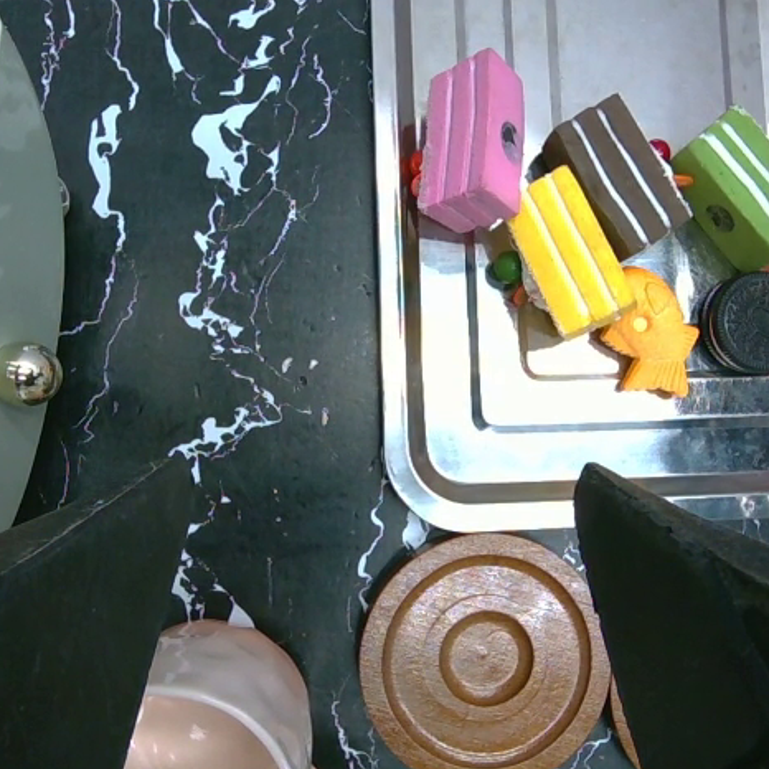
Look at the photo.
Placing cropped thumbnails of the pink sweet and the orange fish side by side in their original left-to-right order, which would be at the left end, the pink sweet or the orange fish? The pink sweet
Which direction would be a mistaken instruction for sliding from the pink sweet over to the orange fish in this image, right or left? Left
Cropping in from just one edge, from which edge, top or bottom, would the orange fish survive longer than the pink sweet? Top
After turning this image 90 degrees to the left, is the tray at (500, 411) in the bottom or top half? Top
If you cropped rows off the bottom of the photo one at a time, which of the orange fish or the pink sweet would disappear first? The orange fish
